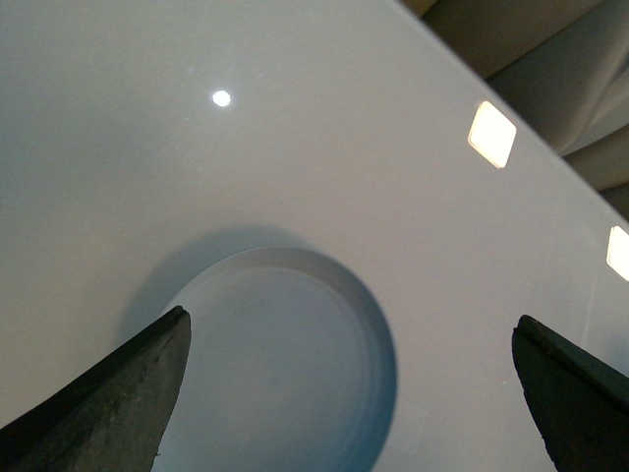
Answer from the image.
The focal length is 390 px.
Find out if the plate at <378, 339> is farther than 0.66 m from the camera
no
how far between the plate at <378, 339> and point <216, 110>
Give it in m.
Around 0.227 m.
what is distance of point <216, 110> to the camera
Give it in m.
Looks like 0.317 m.
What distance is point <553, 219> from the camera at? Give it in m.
Maybe 0.510 m.
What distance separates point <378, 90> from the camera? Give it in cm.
It's 40.5 cm away.
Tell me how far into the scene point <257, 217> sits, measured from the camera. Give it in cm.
Its depth is about 31.1 cm.
